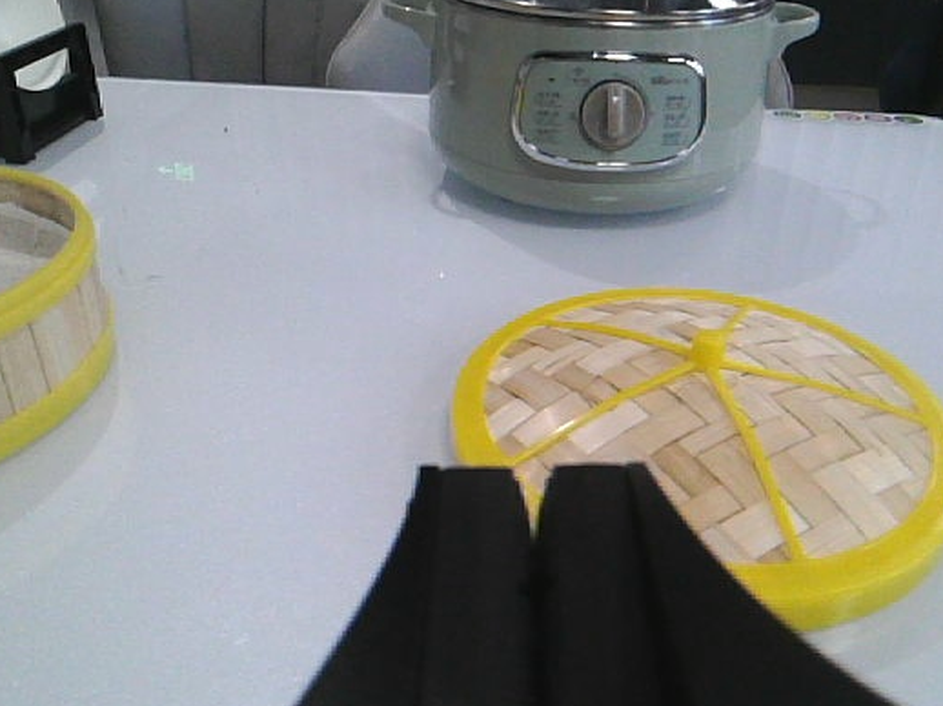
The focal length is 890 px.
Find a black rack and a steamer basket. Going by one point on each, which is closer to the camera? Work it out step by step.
Black rack: pixel (6, 121), depth ~ 65.2 cm
Steamer basket: pixel (30, 315), depth ~ 37.6 cm
Comparison: 37.6 < 65.2
Answer: steamer basket
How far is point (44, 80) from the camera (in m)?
0.702
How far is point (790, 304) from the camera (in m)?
0.524
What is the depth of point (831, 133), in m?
0.803
